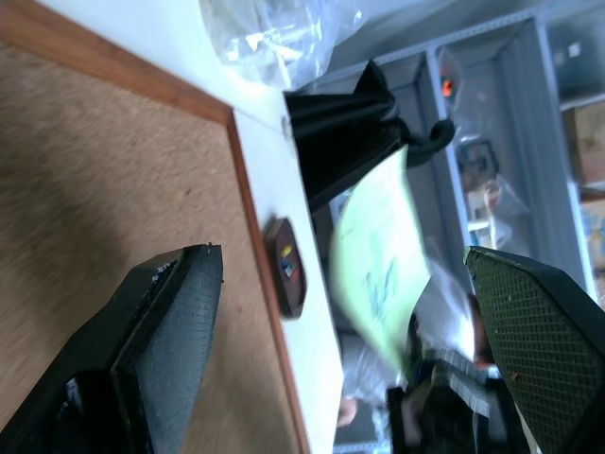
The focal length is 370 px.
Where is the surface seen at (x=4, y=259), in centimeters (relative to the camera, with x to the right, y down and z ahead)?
(-7.6, 0.8, 9.4)

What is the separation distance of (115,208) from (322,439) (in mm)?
358

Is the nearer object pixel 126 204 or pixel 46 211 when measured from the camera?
pixel 46 211

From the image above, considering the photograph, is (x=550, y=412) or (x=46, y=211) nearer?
(x=550, y=412)

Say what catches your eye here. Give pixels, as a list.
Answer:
- green note (378, 255)

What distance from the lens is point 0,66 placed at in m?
0.104

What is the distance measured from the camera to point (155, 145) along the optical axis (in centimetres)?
17.4

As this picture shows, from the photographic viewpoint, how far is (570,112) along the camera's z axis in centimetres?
111.4

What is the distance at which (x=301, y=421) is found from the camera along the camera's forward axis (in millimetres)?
309

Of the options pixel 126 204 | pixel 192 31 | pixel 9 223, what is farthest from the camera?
pixel 192 31

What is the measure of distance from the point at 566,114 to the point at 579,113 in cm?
5.9

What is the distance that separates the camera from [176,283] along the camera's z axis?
7.1 centimetres

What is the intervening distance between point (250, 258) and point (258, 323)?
47mm

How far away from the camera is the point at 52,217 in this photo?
110 mm

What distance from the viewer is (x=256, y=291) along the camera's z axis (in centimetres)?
27.5

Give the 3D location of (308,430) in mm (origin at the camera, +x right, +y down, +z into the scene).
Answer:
(5, 190, 347)

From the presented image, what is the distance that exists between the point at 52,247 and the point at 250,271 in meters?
0.167

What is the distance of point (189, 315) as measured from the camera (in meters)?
0.076
